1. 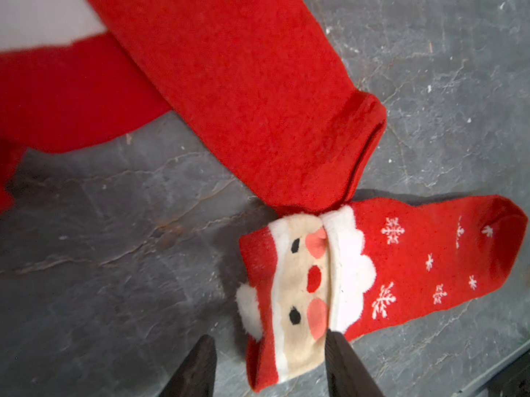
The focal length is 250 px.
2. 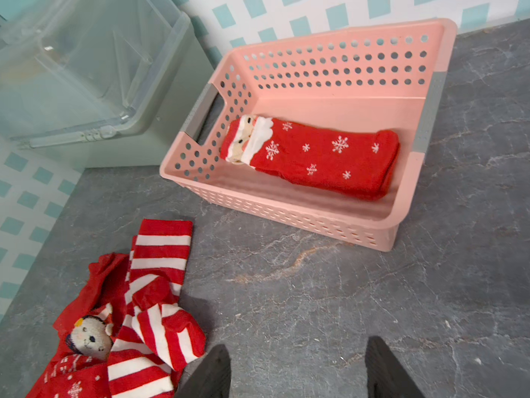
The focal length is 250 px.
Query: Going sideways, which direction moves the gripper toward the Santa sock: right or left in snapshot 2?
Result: Right.
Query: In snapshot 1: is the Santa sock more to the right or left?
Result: Right.
